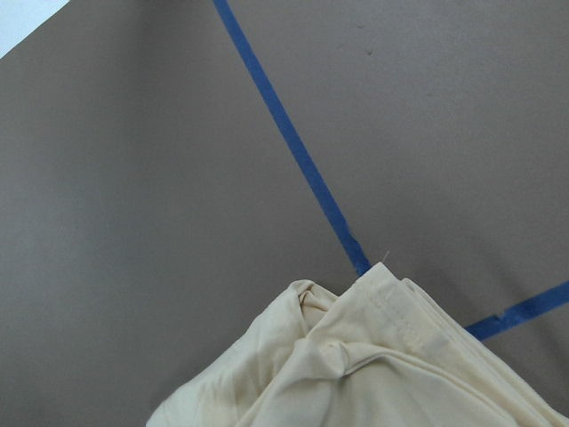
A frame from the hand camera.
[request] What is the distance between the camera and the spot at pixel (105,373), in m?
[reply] 0.310 metres from the camera.
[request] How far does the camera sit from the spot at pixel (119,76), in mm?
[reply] 348 millimetres from the camera.
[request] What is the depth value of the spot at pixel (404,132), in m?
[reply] Approximately 0.263 metres.
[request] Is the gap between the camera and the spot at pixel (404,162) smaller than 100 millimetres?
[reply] no
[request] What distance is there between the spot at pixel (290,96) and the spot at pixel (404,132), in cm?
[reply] About 8.5 centimetres apart.
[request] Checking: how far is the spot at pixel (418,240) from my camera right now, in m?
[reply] 0.251 metres.
